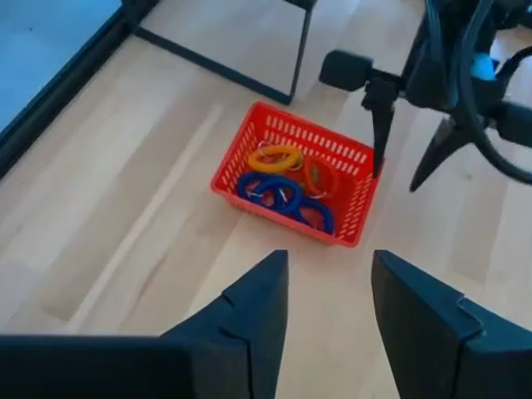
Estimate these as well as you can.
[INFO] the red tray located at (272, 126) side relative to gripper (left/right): Left
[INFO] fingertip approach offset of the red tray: 314 mm
